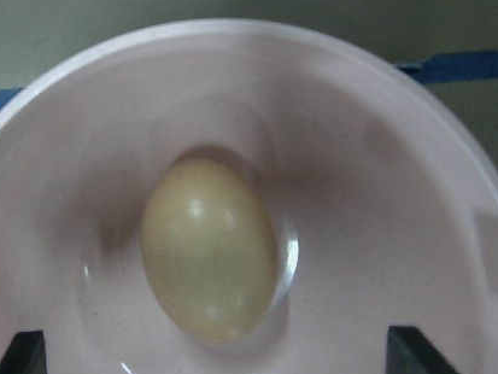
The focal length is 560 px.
Question: What does the arm have to do, in the gripper's frame, to bring its fingertips to the bowl seen at (397, 208) (cm)? No need to be exact. Reply in plain English.
Answer: 6 cm to the right, 4 cm up and 1 cm forward in the hand's frame.

Question: Hey, is the egg seen at (209, 246) within 4.6 cm of your fingertips right now? Reply YES or NO.
Answer: YES

